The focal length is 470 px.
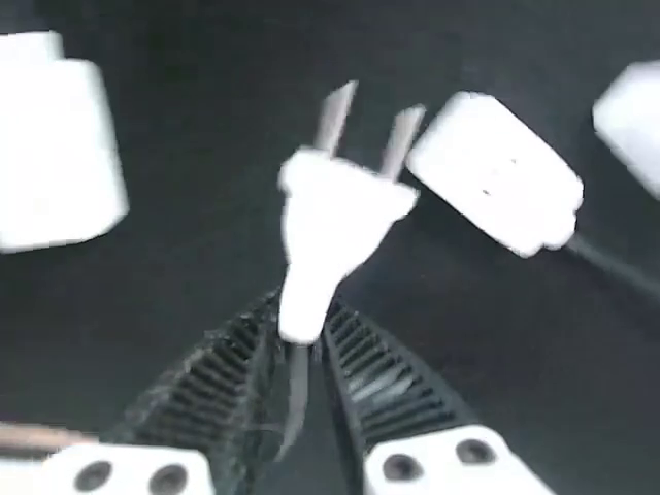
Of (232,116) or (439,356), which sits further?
(439,356)

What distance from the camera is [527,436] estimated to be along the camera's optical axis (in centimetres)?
19.9

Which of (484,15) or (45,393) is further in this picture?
(45,393)

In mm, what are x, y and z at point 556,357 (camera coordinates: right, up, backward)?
(92, -45, -187)

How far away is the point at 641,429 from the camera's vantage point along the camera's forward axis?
8.07 inches

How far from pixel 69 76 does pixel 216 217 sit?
5.6cm

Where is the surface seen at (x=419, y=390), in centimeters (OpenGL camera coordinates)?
(1.8, -2.9, -9.1)

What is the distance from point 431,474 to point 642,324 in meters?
0.157

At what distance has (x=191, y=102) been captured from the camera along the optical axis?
0.142 metres

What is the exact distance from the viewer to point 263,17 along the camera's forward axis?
136 mm

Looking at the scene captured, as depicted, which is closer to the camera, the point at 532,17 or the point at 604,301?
the point at 532,17

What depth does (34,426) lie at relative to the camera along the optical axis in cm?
17.5

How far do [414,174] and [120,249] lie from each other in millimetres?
100

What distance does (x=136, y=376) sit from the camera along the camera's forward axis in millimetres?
171

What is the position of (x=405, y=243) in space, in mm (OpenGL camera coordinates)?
(28, 0, -164)

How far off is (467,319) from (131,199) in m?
0.126

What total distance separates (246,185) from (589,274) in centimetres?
13.0

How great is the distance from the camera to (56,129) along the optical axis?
0.416 feet

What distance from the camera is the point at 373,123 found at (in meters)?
0.149

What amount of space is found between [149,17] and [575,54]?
130mm

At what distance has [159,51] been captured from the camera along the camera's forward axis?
0.136m
